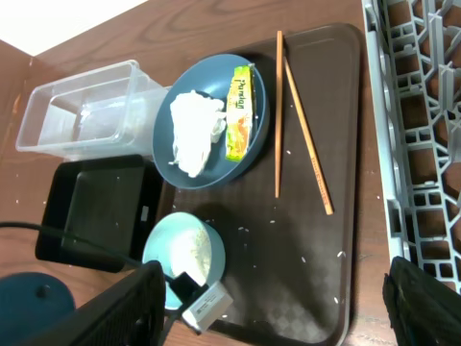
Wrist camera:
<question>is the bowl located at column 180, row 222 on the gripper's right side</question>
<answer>No.</answer>
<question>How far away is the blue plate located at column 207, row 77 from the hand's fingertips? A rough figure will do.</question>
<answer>438 mm.</answer>
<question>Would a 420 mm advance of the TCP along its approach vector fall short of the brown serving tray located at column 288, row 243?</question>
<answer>No.</answer>
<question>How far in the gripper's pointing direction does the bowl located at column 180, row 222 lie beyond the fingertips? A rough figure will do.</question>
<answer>281 mm.</answer>
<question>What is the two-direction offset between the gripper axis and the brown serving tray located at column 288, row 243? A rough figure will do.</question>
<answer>21 mm to the right, 164 mm down.</answer>
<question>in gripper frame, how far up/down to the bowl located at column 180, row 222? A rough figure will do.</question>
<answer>165 mm down.</answer>
